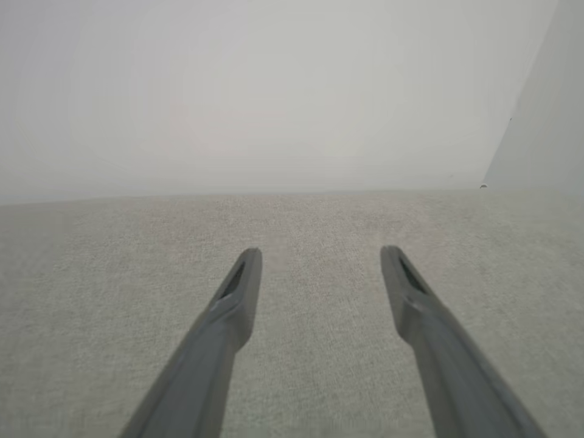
- Work out how far the surface at [583, 285] is from the camera's viewpoint. Measure in m.
= 0.257
- How much distance separates the camera from the surface at [321, 173], in m?
= 0.583
- What distance separates the surface at [153, 367] from the camera, in m?
= 0.184
- Tell me if the surface at [281, 407] is nearer to the camera than 0.3 m.
= yes
- How far back from the lens is the surface at [357, 316], in m?
= 0.216
- distance from camera to the surface at [532, 47], in m?
= 0.539
